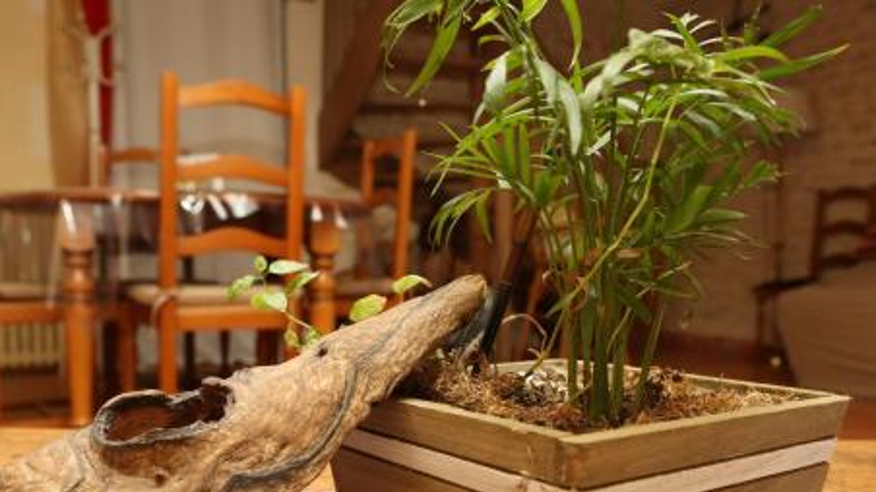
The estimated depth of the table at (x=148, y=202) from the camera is 13.0 feet.
